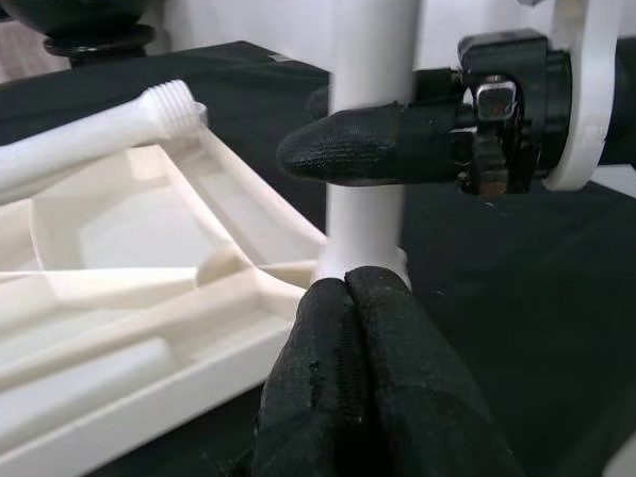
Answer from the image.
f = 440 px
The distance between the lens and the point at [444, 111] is 15.4 cm.
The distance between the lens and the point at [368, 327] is 7.2 cm.
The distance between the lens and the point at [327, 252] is 22.6 cm.
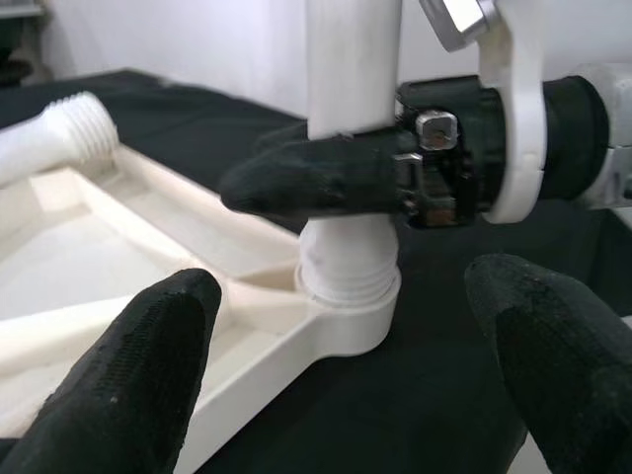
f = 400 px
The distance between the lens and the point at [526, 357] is 7.5 cm.
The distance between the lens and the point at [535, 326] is 7.1 cm.
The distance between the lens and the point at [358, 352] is 22.9 cm.
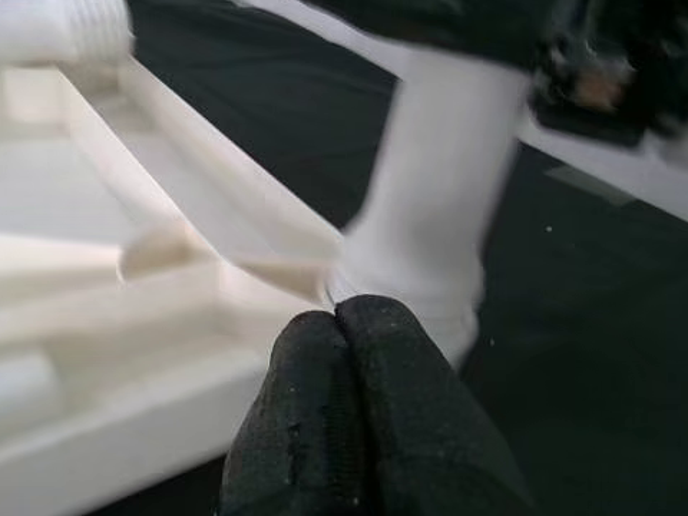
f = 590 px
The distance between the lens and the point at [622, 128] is 14.1 cm.
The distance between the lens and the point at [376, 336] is 7.9 cm.
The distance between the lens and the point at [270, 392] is 7.3 cm.
